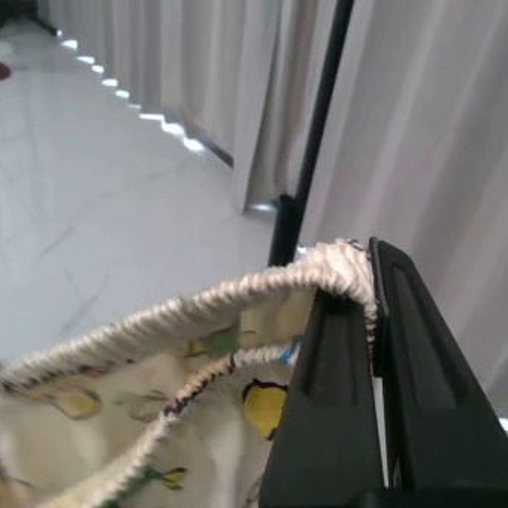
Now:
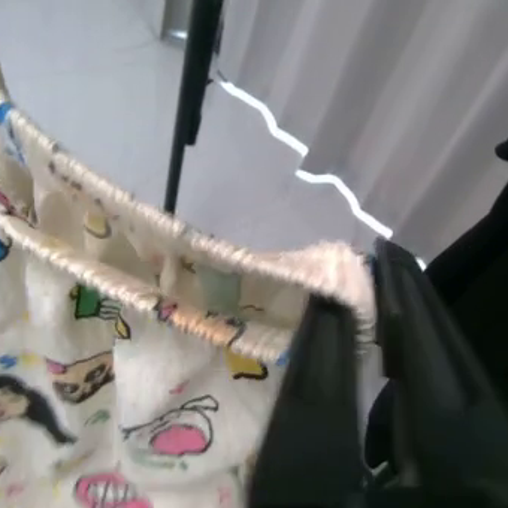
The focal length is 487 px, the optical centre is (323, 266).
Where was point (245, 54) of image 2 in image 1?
[320, 224]
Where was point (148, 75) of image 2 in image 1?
[232, 248]
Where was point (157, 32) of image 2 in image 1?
[240, 208]
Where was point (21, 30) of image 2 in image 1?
[126, 219]
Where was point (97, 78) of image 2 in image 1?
[187, 255]
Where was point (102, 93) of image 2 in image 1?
[190, 269]
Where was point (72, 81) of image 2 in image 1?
[165, 260]
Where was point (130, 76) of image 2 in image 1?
[216, 251]
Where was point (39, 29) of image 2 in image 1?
[140, 216]
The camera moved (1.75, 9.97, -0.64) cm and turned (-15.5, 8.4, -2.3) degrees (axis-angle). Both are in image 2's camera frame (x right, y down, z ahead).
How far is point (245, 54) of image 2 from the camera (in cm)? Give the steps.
Same point in image 1: (320, 224)
Lens distortion: small
With the camera's turn undone = (320, 224) rotated by (15.5, -8.4, 2.3) degrees = (250, 81)
Disparity in y = 81 − 54 = 27 px
Pixels from centre = 81 − 266 = -185 px
Depth = (focal length × move down − pixels from centre × move ahead) ÷ disparity = (487 × 9.97 − (-185) × (-0.64)) ÷ 27 = (4855.39 − 118.4) ÷ 27 = 4736.99 ÷ 27 = 175.4 cm
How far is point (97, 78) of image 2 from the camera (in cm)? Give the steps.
Same point in image 1: (187, 255)
Lens distortion: small
With the camera's turn undone = (187, 255) rotated by (15.5, -8.4, 2.3) degrees = (101, 107)
Disparity in y = 107 − 78 = 29 px
Pixels from centre = 107 − 266 = -159 px
Depth = (focal length × move down − pixels from centre × move ahead) ÷ disparity = (487 × 9.97 − (-159) × (-0.64)) ÷ 29 = (4855.39 − 101.76) ÷ 29 = 4753.63 ÷ 29 = 163.9 cm
